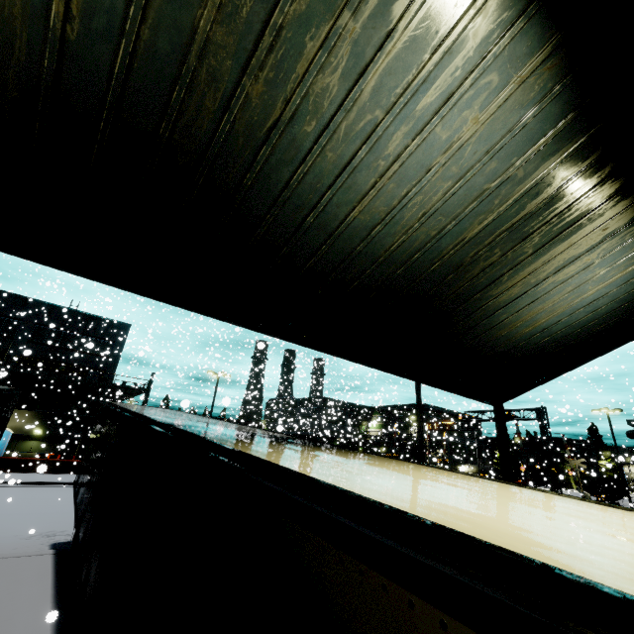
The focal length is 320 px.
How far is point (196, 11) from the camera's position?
2693 millimetres

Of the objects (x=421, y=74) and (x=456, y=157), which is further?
(x=456, y=157)

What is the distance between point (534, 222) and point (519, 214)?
0.39 meters

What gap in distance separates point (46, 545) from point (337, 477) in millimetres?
13631

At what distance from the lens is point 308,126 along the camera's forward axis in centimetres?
350

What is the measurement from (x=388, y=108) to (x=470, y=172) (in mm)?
1499

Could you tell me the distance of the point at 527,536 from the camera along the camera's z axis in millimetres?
1248

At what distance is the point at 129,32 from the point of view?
272cm

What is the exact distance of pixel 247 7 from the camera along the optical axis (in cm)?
272

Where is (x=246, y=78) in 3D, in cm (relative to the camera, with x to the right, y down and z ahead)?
(-69, -232, 309)

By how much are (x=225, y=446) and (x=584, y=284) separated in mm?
7620

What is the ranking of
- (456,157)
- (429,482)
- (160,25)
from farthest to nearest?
1. (456,157)
2. (160,25)
3. (429,482)

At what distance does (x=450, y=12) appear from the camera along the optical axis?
296cm

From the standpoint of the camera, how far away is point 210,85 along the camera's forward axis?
10.1 ft

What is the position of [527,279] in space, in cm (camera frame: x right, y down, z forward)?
(406, -72, 612)

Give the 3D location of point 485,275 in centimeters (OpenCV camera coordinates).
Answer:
(311, -76, 584)

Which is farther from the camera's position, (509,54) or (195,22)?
(509,54)

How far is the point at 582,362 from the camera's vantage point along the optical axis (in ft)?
31.0

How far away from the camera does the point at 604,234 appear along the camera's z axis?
5.52 m

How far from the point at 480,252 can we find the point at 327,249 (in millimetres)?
2677

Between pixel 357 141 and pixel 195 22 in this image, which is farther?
pixel 357 141

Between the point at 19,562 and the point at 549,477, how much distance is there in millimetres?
35241

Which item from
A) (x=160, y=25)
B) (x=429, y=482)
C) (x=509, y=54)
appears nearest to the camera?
(x=429, y=482)
